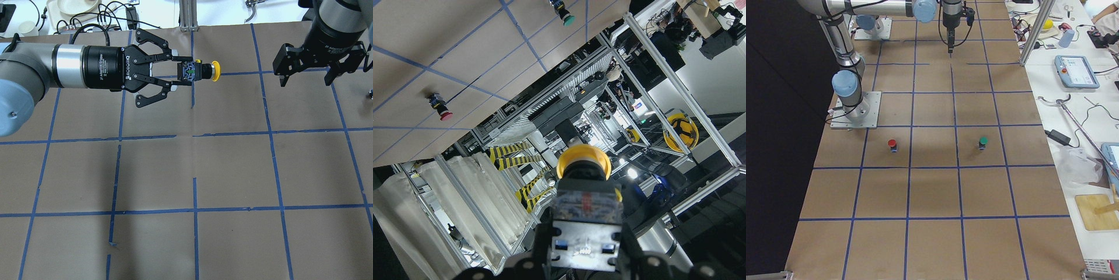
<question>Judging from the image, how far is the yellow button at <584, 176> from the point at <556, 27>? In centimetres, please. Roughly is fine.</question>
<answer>approximately 86 cm</answer>
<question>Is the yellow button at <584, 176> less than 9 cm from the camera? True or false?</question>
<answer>false</answer>
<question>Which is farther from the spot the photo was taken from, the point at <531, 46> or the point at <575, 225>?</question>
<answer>the point at <531, 46></answer>
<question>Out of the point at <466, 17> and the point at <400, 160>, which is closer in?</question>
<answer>the point at <466, 17></answer>
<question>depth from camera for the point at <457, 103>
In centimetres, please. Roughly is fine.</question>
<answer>approximately 97 cm</answer>
